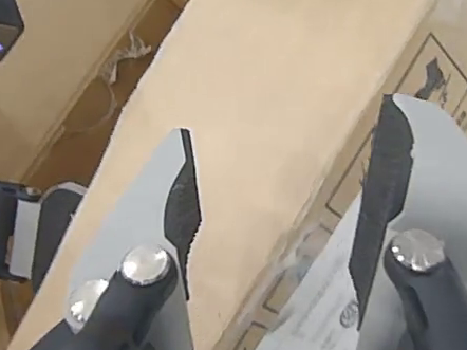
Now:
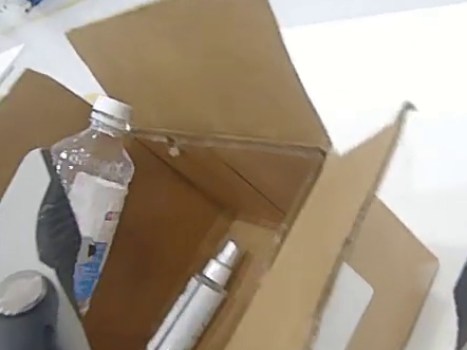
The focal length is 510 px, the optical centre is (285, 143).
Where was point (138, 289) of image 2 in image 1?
hidden
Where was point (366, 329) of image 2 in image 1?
out of view
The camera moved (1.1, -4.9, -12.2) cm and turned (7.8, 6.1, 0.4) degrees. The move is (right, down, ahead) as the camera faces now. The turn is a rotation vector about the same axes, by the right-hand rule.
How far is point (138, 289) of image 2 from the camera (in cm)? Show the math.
Same point in image 1: hidden, so can't triangulate
Depth ≈ 56.3 cm
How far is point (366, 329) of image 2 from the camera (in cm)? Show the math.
Same point in image 1: out of view, so can't triangulate
Depth ≈ 34.8 cm
